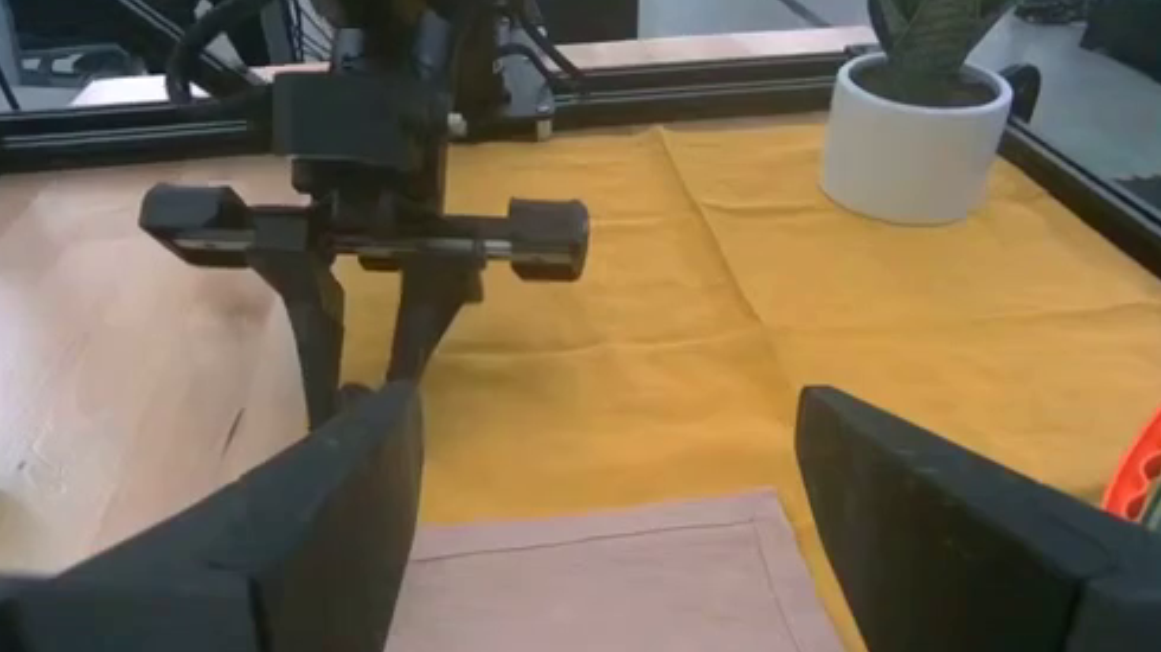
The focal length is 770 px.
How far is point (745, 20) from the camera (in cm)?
311.4
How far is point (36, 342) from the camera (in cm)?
39.8
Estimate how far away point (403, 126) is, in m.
0.269
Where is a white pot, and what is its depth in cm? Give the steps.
Location: (911, 152)
Edge pixels: (827, 128), (993, 153)
Apparent size = sqrt((993 - 827)**2 + (153 - 128)**2) = 168 px
Actual size ~ 9.3 cm
Depth = focal length * actual size / apparent size = 770 * 9.3 / 168 = 42.6 cm
